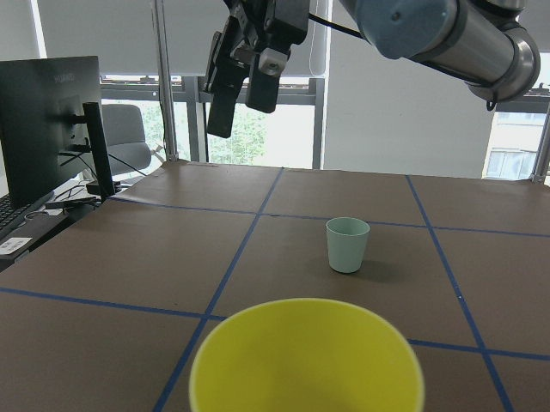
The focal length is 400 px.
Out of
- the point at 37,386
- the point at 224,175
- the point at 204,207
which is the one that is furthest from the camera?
the point at 224,175

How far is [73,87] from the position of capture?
1059mm

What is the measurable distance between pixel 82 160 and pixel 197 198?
35.9 cm

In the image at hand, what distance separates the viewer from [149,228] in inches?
34.95

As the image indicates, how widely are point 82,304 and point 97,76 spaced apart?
812mm

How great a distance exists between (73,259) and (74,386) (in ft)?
1.093

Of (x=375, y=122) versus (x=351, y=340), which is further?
(x=375, y=122)

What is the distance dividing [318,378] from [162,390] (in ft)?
1.170

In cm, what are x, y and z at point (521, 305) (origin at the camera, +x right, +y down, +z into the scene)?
(40.1, 16.0, 64.8)

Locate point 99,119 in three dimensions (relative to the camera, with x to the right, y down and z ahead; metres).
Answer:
(-0.469, -0.235, 1.064)

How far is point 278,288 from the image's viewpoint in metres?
0.682

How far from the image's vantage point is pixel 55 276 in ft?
2.305

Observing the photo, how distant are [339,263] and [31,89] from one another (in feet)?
2.506

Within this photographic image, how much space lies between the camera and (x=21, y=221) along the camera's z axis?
1.062 m

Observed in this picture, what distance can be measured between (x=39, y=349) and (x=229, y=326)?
471 mm

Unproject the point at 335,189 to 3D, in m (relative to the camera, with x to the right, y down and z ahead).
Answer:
(0.174, -0.053, 1.143)

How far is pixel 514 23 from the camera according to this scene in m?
0.456

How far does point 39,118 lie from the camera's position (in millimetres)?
917

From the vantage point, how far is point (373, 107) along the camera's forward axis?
2.330 metres

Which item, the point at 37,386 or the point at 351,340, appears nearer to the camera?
the point at 351,340

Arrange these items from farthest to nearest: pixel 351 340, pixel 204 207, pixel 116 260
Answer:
pixel 204 207 → pixel 116 260 → pixel 351 340

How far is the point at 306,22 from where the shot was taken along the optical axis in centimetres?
26.5
